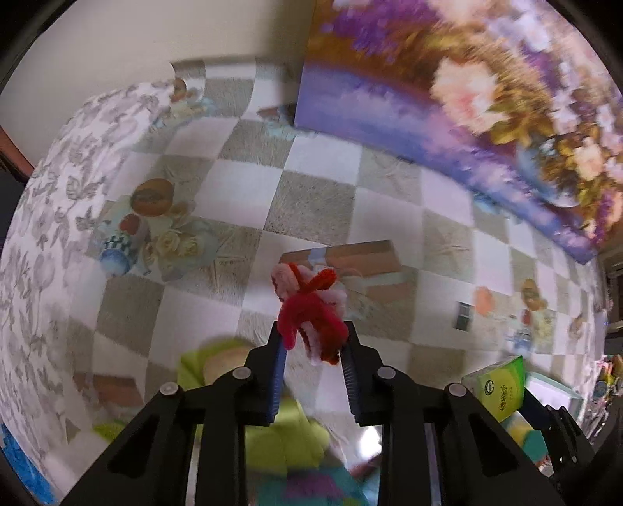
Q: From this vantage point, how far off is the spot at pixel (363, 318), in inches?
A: around 6.8in
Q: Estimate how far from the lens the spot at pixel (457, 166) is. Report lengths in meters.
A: around 0.202m
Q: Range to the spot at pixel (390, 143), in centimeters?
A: around 20.4cm
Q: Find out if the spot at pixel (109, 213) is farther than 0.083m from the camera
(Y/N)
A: Y
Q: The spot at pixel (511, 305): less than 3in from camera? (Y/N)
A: N
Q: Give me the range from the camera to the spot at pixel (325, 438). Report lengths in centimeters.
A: around 14.5cm
